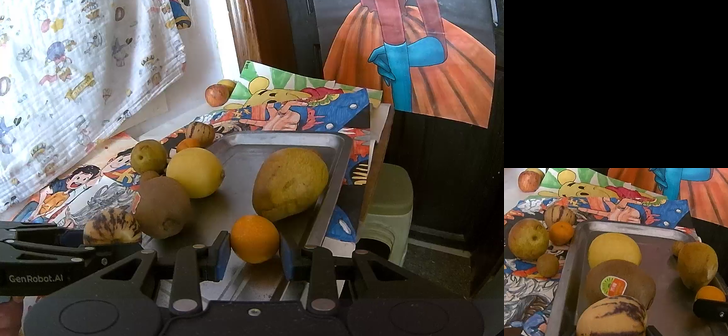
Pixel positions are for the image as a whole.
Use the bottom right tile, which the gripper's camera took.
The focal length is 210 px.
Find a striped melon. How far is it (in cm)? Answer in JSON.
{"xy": [611, 333], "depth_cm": 12.6}
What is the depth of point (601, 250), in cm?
22.0
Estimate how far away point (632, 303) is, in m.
0.140
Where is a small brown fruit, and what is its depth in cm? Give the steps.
Position in the image: (548, 265)
Edges: (545, 277), (550, 253)
Span in the image = √((550 - 545)² + (277 - 253)²) = 25 px
True span ≈ 2.8 cm
Distance from the camera = focal length × true span / span in the image = 210 × 2.8 / 25 = 23.5 cm
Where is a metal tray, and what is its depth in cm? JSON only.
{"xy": [568, 265], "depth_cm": 23.7}
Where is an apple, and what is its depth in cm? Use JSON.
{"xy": [529, 180], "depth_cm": 46.9}
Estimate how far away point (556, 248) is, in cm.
28.8
